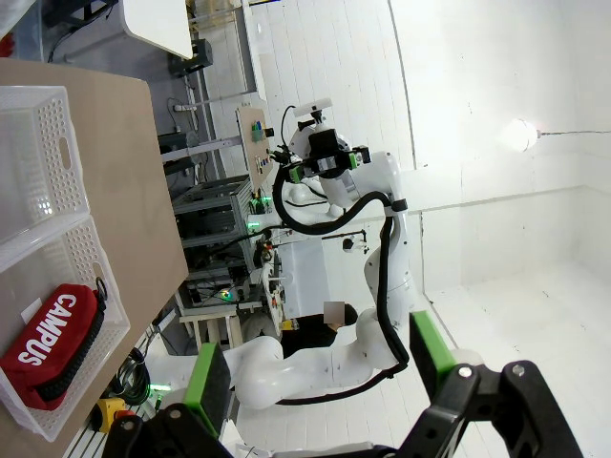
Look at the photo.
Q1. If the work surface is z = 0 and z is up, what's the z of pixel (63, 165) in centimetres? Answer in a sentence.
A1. Its height is 5 cm.

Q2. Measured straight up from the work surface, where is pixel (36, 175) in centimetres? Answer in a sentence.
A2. Its height is 0 cm.

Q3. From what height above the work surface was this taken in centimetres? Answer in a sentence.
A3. The camera is at 43 cm.

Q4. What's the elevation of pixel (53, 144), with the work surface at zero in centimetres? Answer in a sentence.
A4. It's 3 cm up.

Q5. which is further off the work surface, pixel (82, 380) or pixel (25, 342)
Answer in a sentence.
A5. It's pixel (82, 380).

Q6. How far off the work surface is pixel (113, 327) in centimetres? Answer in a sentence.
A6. Its height is 5 cm.

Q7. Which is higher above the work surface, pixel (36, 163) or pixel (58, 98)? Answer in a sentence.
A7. Pixel (58, 98) is higher.

